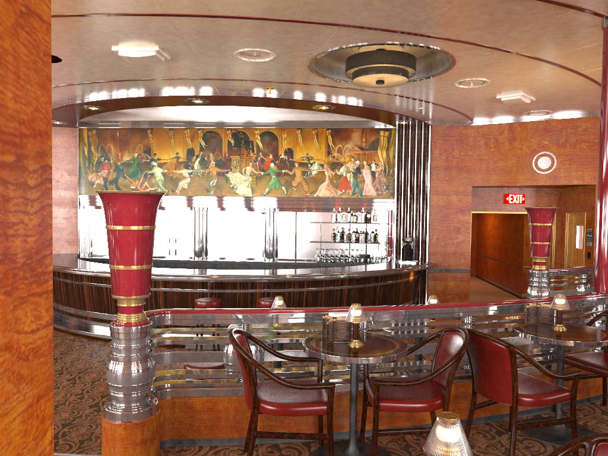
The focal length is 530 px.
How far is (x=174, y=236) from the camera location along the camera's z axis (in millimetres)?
10650

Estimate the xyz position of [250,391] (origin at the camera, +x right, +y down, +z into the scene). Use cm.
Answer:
(-30, 88, 297)

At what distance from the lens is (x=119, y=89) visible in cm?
734

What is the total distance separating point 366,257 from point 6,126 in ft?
30.4

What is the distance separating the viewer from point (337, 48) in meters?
5.38

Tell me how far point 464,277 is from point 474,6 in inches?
246

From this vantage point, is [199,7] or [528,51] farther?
[528,51]

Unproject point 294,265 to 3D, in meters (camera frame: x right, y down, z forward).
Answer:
(-0.19, 0.58, 10.03)

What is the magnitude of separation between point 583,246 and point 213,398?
25.6ft

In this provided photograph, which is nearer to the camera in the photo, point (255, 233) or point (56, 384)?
point (56, 384)

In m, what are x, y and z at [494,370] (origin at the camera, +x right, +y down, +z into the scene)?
(1.15, 0.81, 3.16)

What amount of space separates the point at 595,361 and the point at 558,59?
3.40 meters

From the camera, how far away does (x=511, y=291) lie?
12.9 m

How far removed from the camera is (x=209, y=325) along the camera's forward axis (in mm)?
7488

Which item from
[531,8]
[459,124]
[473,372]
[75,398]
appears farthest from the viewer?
[459,124]

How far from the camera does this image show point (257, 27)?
4.80 m

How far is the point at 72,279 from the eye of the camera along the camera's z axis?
8.18 m

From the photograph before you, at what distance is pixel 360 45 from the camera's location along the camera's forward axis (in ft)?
17.3

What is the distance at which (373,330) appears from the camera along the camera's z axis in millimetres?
8227

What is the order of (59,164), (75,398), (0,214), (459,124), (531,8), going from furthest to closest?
1. (59,164)
2. (459,124)
3. (75,398)
4. (531,8)
5. (0,214)

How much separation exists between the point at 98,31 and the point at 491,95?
17.1 ft

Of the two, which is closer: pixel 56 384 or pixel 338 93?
pixel 56 384

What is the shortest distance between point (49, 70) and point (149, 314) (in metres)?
2.47
